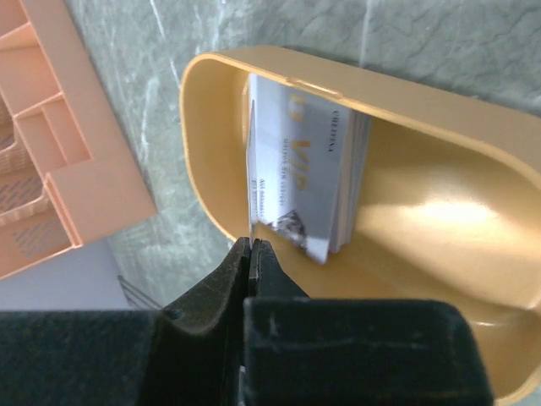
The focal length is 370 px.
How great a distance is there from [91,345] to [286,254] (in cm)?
16.5

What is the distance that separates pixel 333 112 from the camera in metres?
0.143

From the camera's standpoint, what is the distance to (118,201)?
0.411 m

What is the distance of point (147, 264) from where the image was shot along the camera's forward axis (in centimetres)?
55.8

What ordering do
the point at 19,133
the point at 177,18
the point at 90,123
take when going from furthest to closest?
the point at 19,133 → the point at 90,123 → the point at 177,18

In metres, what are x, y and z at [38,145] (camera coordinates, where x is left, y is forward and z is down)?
(0.268, 0.419, -0.067)

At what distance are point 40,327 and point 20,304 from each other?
0.788 metres

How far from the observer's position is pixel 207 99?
20.4 cm

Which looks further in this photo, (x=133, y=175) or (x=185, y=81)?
(x=133, y=175)

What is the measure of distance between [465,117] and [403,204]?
0.059 metres

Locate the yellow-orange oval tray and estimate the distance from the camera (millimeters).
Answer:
(496, 118), 111 millimeters

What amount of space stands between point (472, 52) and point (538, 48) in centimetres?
1.9

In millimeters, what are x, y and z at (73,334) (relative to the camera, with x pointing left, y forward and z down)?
(17, 32, 12)

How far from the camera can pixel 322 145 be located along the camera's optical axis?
154 mm

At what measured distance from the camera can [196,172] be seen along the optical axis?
21.5 centimetres

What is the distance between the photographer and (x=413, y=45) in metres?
0.138

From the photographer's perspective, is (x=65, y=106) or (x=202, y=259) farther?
(x=65, y=106)

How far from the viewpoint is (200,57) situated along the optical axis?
0.559 ft
